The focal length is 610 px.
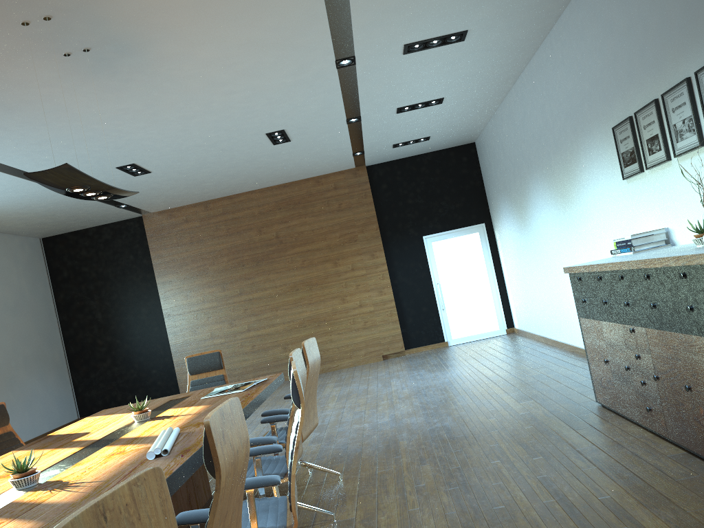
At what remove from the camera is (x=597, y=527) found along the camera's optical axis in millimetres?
3050

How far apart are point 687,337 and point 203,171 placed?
7.62m

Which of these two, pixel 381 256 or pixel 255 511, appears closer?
pixel 255 511

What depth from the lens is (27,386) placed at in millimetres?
10570

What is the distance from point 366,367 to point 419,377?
2483mm

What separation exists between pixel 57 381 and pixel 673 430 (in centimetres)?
1081

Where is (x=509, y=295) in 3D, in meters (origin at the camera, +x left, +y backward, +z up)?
(-2.97, -11.45, -0.07)

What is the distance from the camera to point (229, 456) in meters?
2.03

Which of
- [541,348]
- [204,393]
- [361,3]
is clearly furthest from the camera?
[541,348]

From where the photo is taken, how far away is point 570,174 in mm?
6864

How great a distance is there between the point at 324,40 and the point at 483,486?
406 cm

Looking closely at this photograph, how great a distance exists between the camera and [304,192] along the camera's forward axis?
11.7 metres

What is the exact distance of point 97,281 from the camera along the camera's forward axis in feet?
39.2

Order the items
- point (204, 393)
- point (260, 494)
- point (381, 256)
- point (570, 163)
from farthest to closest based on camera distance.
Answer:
point (381, 256) → point (570, 163) → point (204, 393) → point (260, 494)

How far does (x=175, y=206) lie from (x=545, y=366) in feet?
24.8

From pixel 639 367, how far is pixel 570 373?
2.68 metres

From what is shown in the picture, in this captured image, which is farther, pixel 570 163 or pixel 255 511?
pixel 570 163

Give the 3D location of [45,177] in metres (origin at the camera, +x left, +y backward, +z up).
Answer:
(2.02, -4.01, 0.75)

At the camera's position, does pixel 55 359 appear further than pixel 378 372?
Yes

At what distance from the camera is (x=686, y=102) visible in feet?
13.9

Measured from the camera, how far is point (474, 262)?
38.3 feet

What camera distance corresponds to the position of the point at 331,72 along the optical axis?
641 cm

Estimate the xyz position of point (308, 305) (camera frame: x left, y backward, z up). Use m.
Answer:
(0.84, -11.68, -0.26)
